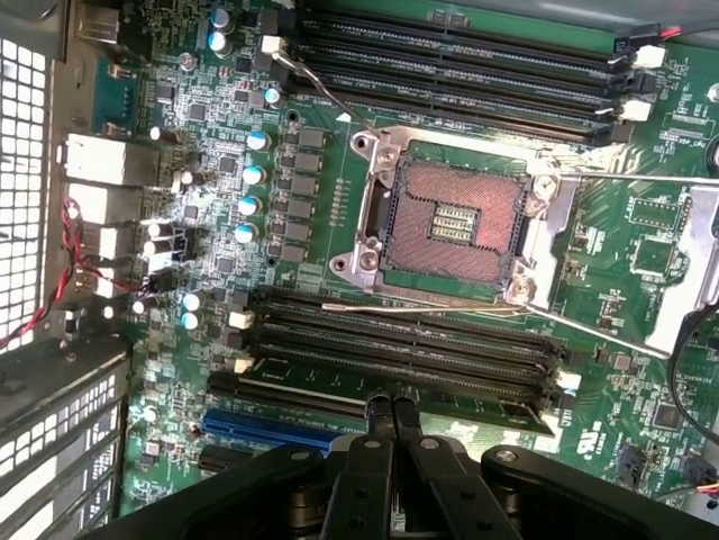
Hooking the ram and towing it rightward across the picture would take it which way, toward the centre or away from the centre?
Away from the centre
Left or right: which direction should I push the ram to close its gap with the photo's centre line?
Left
